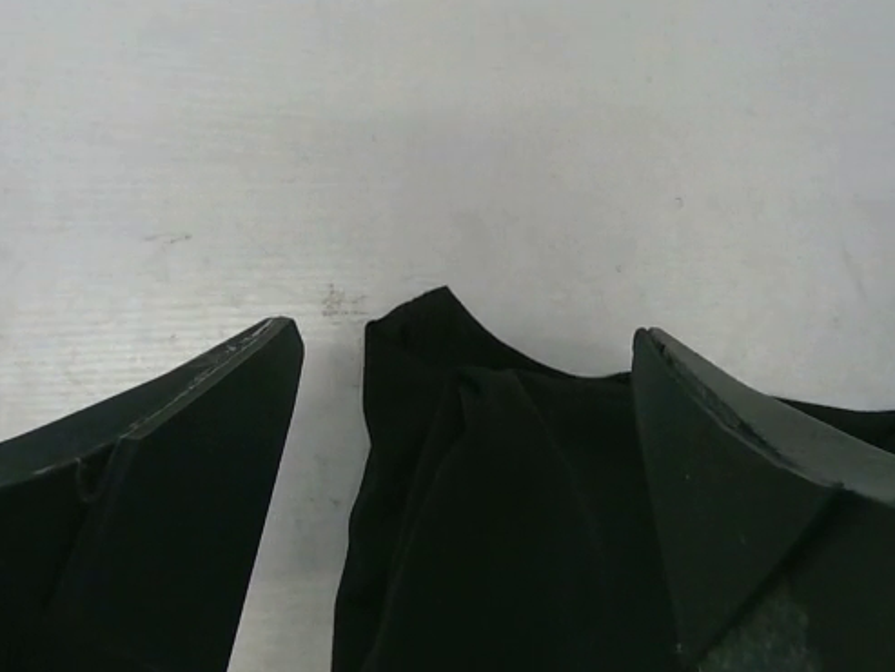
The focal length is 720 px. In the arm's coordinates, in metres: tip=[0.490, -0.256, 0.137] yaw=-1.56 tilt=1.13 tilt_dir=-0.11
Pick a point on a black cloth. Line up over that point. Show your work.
Black cloth: pixel (491, 523)
Spot straight below the gripper: (402, 374)
Offset right in the picture: about 0.032 m
Offset up in the picture: about -0.050 m
Picture right, in the arm's axes = (cos(yaw), sin(yaw)) = (cos(-1.56), sin(-1.56)) = (0.011, -1.000)
Picture up, in the arm's axes = (-sin(yaw), cos(yaw)) = (1.000, 0.011)
Move = offset right * picture right + offset up * picture up = 0.032 * (0.011, -1.000) + (-0.050) * (1.000, 0.011) = (-0.050, -0.033) m
New position = tip + move = (0.490, -0.256) + (-0.050, -0.033) = (0.440, -0.289) m
Distance to move = sqrt((-0.050)^2 + (-0.033)^2) = 0.060 m
Already lined up (within 0.02 m)? 0.060 >= 0.02, so no
